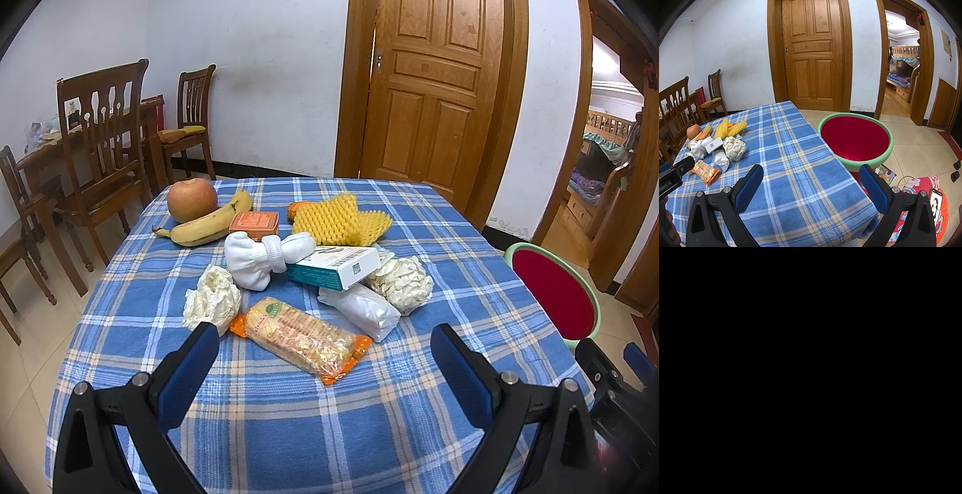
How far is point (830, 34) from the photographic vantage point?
41.51 inches

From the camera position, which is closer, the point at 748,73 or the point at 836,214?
the point at 836,214

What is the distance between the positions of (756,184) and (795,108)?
0.388 meters

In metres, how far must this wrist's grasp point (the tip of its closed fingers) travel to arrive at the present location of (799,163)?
0.102

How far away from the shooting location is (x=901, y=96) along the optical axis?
254.5cm

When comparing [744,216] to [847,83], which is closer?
[744,216]

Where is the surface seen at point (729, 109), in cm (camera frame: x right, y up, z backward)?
(-144.7, 40.2, -166.7)

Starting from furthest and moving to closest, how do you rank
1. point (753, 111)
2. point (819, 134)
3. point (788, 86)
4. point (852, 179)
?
point (788, 86)
point (753, 111)
point (819, 134)
point (852, 179)

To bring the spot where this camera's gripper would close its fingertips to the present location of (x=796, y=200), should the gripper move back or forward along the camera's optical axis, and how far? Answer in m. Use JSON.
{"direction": "forward", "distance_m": 0.030}

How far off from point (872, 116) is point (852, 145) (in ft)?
3.678

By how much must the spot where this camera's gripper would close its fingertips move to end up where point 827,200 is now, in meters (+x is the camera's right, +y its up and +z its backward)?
(0.024, -0.069, -0.027)

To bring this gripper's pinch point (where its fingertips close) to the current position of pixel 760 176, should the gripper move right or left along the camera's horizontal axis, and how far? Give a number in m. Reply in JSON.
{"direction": "left", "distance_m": 0.050}

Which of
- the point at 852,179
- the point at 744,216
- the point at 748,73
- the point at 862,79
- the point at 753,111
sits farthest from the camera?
the point at 748,73

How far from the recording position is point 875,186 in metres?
0.073

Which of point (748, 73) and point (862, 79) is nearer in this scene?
point (862, 79)

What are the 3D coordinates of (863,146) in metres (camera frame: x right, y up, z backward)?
(0.229, -0.061, -0.469)

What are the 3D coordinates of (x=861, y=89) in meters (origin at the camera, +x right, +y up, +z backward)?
(0.606, 0.502, -1.221)

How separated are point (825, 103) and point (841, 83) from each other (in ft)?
1.227

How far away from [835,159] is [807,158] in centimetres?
5.7

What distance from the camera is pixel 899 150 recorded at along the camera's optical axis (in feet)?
3.047

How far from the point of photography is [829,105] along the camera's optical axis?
1.628m

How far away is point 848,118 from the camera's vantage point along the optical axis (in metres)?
0.428

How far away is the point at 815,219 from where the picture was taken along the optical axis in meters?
0.132

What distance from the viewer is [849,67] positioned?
3.583 ft

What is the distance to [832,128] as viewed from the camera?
42.9 centimetres

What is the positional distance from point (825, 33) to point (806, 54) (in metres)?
0.406

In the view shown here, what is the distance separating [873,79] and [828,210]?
4.617 feet
